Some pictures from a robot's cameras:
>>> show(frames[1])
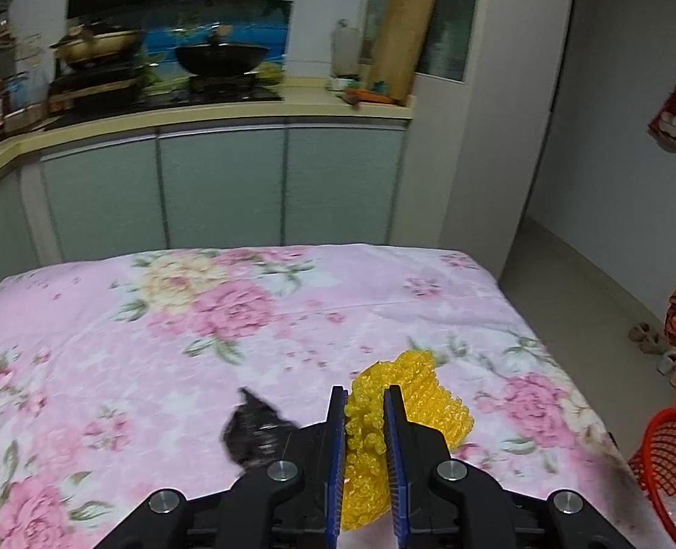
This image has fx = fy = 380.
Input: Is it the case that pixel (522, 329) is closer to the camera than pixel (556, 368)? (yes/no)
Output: No
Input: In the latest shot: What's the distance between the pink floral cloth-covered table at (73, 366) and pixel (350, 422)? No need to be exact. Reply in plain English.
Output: The segment joining the pink floral cloth-covered table at (73, 366) and pixel (350, 422) has a length of 0.29 m.
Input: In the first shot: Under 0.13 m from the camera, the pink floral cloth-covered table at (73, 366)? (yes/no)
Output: No
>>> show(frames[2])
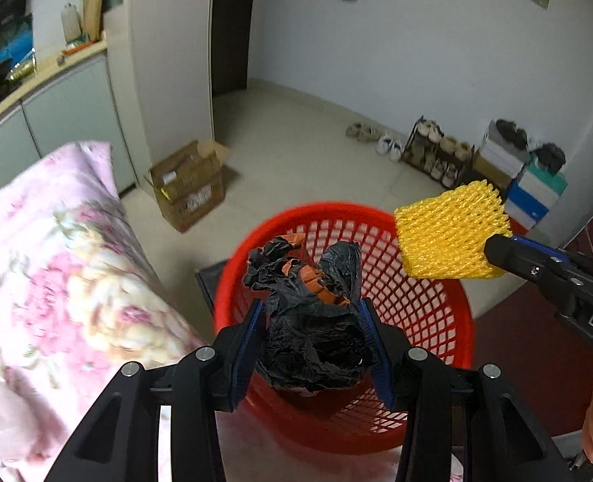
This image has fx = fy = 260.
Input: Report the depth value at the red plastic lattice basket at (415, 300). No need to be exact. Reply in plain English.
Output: The range from the camera to the red plastic lattice basket at (415, 300) is 0.24 m.
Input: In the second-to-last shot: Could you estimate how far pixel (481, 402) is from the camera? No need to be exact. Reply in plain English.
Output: The distance between the lens and pixel (481, 402) is 0.29 m.
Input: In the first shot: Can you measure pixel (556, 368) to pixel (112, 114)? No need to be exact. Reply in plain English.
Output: The vector from pixel (556, 368) to pixel (112, 114) has a length of 1.15 m.
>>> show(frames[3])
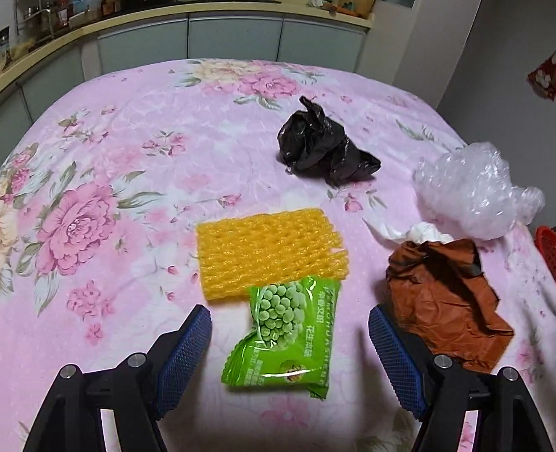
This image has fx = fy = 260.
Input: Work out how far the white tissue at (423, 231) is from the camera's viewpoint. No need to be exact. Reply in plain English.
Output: The white tissue at (423, 231) appears at a camera distance of 0.14 m.
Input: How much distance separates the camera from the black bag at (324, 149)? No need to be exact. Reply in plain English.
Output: In this image, the depth of the black bag at (324, 149) is roughly 0.18 m.
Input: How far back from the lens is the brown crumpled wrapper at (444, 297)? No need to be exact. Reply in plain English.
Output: The z-distance from the camera to the brown crumpled wrapper at (444, 297) is 0.10 m.
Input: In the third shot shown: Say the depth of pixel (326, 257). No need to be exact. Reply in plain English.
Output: Pixel (326, 257) is at a depth of 0.14 m.
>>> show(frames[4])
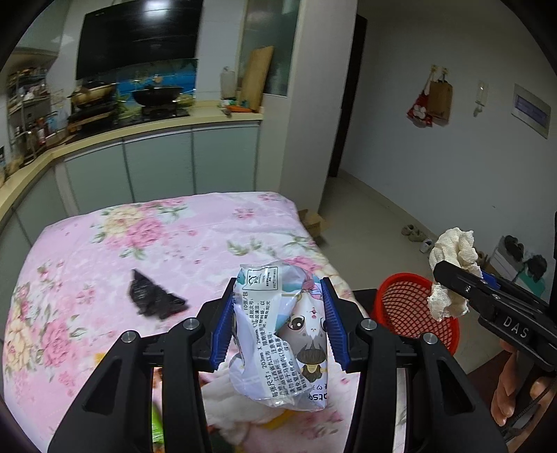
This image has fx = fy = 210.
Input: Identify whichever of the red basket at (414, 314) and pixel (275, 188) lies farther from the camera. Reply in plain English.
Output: Comparing pixel (275, 188) and the red basket at (414, 314), the more distant object is pixel (275, 188).
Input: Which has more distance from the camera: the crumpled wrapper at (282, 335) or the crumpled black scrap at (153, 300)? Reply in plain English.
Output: Seen from the camera, of the crumpled black scrap at (153, 300) and the crumpled wrapper at (282, 335) the further one is the crumpled black scrap.
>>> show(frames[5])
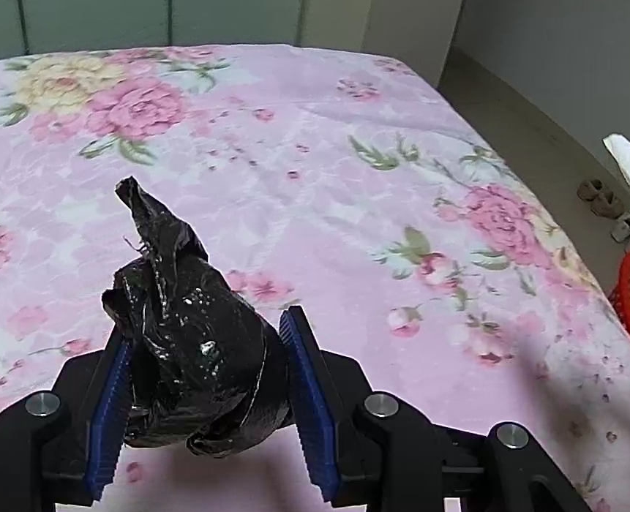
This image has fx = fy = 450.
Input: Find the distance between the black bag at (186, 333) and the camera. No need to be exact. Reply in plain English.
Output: Along the camera's viewing axis, the black bag at (186, 333) is 0.09 m out.
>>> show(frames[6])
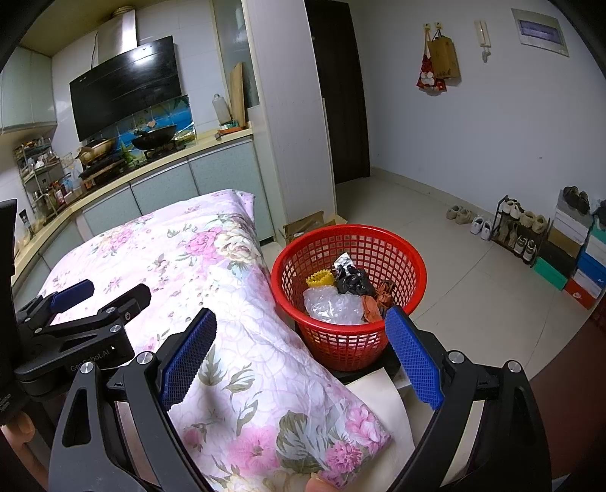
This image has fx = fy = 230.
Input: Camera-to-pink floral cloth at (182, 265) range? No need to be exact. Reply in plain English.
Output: The scene depth at the pink floral cloth at (182, 265) is 0.33 m.
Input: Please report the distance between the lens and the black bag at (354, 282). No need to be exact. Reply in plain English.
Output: Measured from the camera, the black bag at (354, 282) is 0.35 m away.
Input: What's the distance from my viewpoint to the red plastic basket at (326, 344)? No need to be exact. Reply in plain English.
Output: The camera is separated from the red plastic basket at (326, 344) by 0.27 m.
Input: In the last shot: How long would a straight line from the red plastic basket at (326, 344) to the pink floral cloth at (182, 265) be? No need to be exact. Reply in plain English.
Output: Straight-line distance, the red plastic basket at (326, 344) to the pink floral cloth at (182, 265): 0.24 m.
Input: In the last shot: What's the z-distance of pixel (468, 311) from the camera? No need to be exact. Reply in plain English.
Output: The camera sees pixel (468, 311) at a depth of 0.87 m.
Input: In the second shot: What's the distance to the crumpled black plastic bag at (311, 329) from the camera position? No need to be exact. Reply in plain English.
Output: The range from the camera to the crumpled black plastic bag at (311, 329) is 0.10 m.
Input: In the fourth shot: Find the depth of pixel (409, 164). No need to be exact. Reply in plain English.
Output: Pixel (409, 164) is at a depth of 1.69 m.
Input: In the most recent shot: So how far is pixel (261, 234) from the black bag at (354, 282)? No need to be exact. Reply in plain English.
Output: Going straight from pixel (261, 234) to the black bag at (354, 282) covers 1.25 m.
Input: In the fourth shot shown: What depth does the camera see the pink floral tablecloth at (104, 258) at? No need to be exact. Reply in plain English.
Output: The distance between the camera and the pink floral tablecloth at (104, 258) comes out to 0.29 m.
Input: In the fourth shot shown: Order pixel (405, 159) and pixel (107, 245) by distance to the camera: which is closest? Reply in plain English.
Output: Comparing pixel (405, 159) with pixel (107, 245), the nearer to the camera is pixel (107, 245).
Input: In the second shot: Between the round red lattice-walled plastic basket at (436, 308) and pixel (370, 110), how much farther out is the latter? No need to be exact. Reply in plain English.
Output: Measured from the camera, pixel (370, 110) sits behind the round red lattice-walled plastic basket at (436, 308) by 1.42 m.
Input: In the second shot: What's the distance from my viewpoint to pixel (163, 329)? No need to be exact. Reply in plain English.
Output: Relative to the camera, pixel (163, 329) sits at a depth of 0.14 m.
